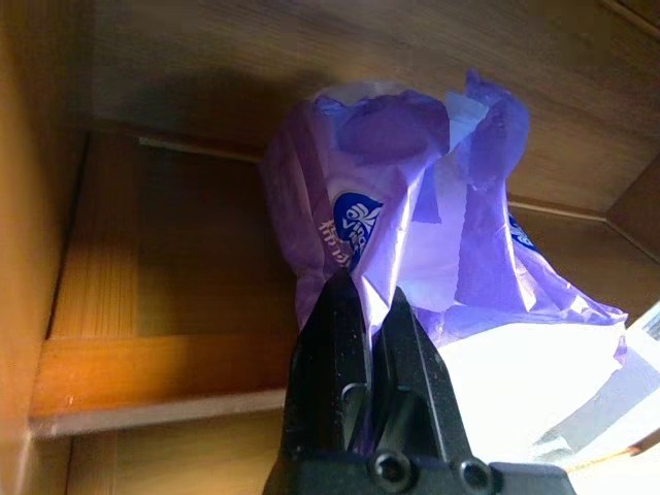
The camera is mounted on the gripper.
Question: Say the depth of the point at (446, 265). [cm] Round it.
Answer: Approximately 12 cm.

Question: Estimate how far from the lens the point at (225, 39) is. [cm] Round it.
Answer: It's about 24 cm away.

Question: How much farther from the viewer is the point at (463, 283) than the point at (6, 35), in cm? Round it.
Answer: 4 cm.

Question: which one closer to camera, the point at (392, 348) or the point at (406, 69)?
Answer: The point at (392, 348) sits closer.

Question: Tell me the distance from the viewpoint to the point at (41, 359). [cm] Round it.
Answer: Close to 12 cm.

